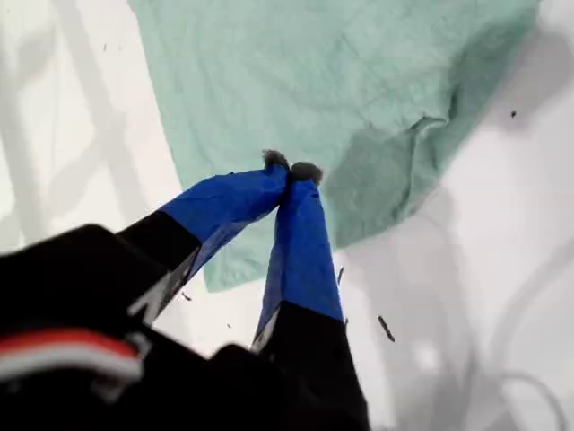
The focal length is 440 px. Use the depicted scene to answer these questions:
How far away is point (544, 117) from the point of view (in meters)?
0.250

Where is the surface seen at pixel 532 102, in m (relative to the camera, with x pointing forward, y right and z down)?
(0.253, 0.141, -0.064)

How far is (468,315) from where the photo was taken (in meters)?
0.271

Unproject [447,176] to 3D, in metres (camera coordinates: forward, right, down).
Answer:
(0.276, 0.102, -0.024)

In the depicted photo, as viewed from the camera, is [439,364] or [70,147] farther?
[70,147]

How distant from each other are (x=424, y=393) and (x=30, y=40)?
0.549 metres

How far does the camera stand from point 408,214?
11.37 inches

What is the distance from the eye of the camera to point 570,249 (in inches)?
9.60

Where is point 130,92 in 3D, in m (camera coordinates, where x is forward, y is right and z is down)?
(0.430, -0.150, -0.120)

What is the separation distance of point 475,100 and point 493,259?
0.314ft

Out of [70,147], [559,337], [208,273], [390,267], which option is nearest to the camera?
[559,337]

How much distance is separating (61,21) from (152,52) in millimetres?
153

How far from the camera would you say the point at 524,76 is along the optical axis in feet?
0.835

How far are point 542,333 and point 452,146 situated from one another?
0.119 m

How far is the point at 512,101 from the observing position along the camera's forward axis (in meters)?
0.258

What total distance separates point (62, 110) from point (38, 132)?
52 millimetres

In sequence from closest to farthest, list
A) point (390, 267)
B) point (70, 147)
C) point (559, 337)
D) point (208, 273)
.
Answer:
point (559, 337), point (390, 267), point (208, 273), point (70, 147)

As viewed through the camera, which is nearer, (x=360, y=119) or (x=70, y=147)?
(x=360, y=119)

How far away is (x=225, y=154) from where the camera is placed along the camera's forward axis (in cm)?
36.6

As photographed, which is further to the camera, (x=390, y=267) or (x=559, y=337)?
(x=390, y=267)

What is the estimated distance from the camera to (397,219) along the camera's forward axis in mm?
291

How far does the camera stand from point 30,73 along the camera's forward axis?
1.700 ft

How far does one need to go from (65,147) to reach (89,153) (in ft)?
0.135
